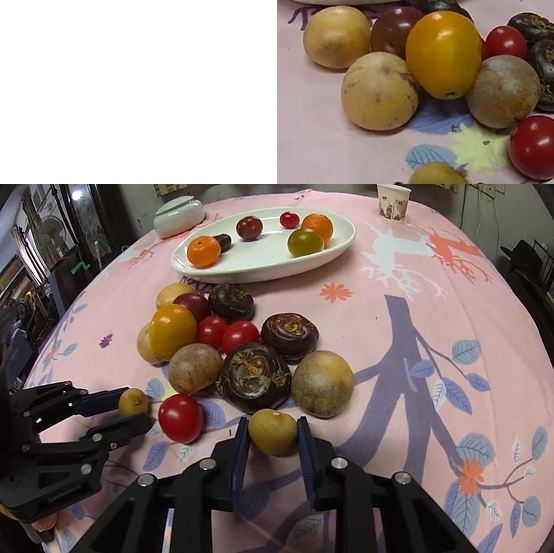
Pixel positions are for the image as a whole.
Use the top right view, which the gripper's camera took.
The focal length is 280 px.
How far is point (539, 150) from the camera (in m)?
0.120
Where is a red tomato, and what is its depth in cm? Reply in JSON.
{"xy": [539, 147], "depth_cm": 12.1}
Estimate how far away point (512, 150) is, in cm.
12.9
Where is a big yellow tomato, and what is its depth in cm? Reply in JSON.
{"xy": [443, 54], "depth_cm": 12.1}
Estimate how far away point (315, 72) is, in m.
0.170
